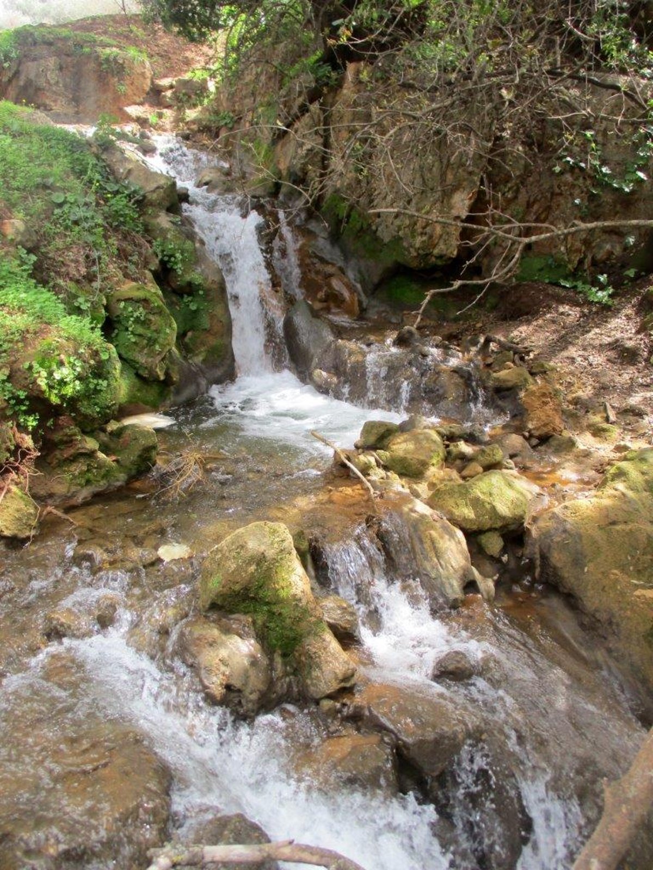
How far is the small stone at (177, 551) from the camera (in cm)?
486.3
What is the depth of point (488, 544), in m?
5.09
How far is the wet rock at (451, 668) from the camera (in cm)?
394.3
